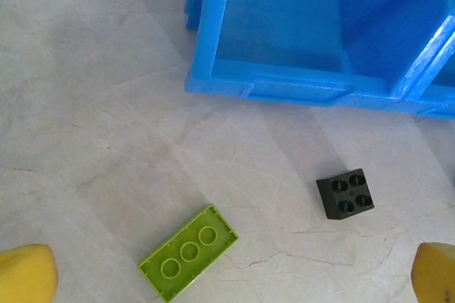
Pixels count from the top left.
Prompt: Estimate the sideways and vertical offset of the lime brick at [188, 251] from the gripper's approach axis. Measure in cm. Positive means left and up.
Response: +2.9, -10.7

